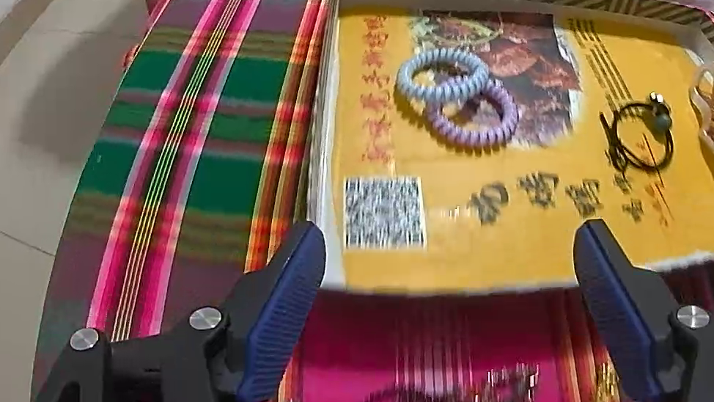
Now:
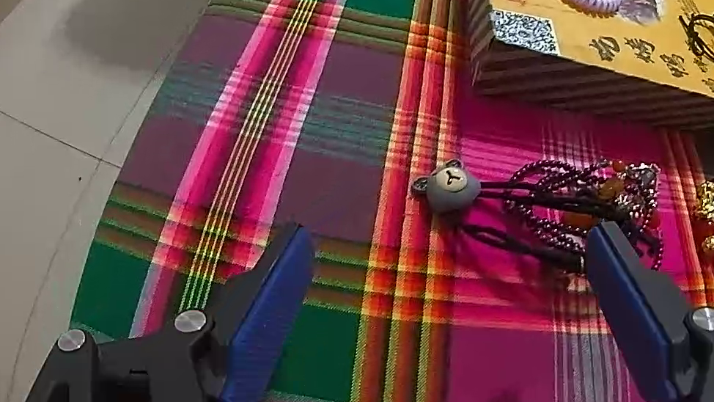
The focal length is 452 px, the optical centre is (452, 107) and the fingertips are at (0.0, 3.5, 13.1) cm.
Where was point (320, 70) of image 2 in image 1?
[163, 302]
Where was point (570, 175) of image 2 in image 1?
out of view
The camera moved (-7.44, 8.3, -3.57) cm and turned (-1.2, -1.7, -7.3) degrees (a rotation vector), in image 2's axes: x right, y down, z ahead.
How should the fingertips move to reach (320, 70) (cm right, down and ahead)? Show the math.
Match in image 1: (163, 302)
Lens distortion: too large to triangulate
Depth ≈ 20.2 cm
Right of the camera ≈ -6.1 cm
Down from the camera ≈ -1.7 cm
From the fingertips = (right, down, depth) - fingertips = (-6.1, -1.7, 20.2) - (0.0, 3.5, 13.1) = (-6.1, -5.2, 7.1) cm
Is that point where the fingertips would close? no
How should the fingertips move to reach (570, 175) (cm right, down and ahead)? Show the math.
Match in image 1: out of view, so can't triangulate
Depth ≈ 19.2 cm
Right of the camera ≈ 5.2 cm
Down from the camera ≈ 3.0 cm
From the fingertips = (right, down, depth) - fingertips = (5.2, 3.0, 19.2) - (0.0, 3.5, 13.1) = (5.2, -0.5, 6.1) cm
Is that point where the fingertips would close? no
